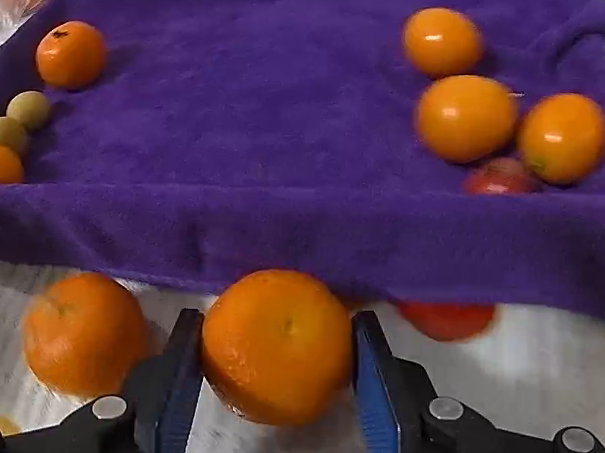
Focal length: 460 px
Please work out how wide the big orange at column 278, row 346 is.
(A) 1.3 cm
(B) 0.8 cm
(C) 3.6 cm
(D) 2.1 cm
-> C
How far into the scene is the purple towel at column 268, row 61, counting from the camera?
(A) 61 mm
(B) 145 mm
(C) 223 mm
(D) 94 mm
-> C
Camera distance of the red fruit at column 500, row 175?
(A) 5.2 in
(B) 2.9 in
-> A
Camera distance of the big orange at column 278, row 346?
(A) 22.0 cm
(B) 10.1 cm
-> B
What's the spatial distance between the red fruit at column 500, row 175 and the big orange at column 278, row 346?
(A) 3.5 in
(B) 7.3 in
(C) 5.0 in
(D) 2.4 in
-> A
